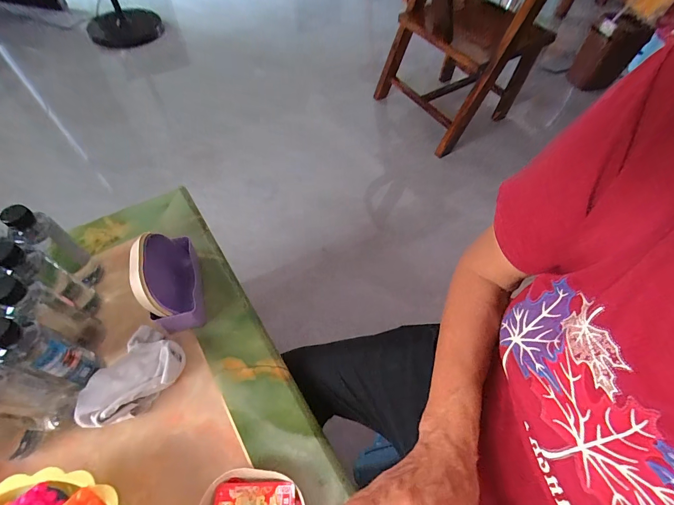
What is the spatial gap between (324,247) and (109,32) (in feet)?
5.852

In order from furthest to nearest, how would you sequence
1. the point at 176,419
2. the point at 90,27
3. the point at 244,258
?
1. the point at 90,27
2. the point at 244,258
3. the point at 176,419

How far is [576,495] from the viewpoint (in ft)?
0.787

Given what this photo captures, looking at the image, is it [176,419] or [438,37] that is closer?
[176,419]

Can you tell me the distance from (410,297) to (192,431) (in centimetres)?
76.7

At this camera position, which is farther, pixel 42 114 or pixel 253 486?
pixel 42 114

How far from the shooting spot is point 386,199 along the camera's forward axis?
1.643 metres

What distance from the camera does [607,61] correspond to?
1872 mm

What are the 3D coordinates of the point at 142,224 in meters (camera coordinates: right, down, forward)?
(-0.367, -0.052, 0.635)

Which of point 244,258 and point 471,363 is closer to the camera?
point 471,363

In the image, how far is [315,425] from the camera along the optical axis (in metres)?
0.481

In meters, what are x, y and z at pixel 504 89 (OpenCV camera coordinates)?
(0.761, -0.744, 1.529)

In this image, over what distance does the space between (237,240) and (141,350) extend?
65.9 centimetres

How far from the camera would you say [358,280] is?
110.7cm

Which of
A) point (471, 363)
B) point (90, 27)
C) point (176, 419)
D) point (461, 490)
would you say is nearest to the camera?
point (461, 490)

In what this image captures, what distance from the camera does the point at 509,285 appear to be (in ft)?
1.122

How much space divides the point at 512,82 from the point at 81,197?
190.7 centimetres

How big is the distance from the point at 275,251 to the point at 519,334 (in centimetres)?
98.1

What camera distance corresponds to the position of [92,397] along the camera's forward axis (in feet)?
1.468

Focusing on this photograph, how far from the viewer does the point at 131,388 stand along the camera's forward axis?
45.9cm

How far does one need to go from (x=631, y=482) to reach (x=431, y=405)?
0.144 metres

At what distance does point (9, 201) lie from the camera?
1271 millimetres

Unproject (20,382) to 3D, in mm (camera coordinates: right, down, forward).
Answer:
(-384, 158, 407)
